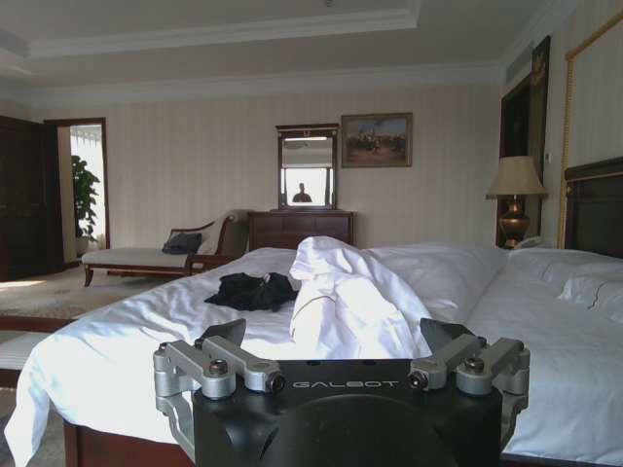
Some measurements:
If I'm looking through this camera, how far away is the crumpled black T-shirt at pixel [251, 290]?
approximately 133.6 cm
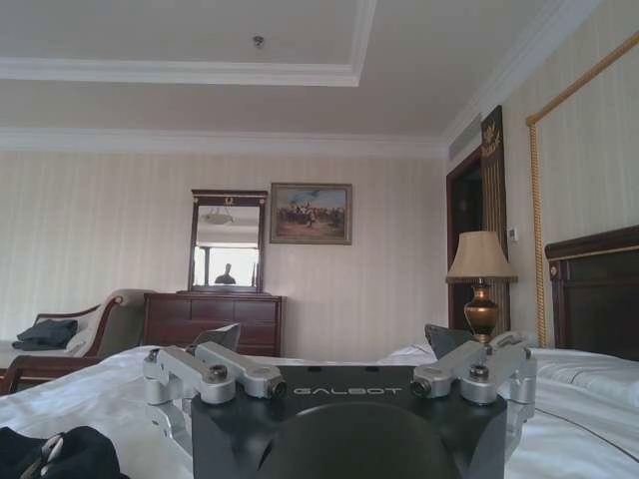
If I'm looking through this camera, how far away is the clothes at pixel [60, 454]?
approximately 56.2 cm
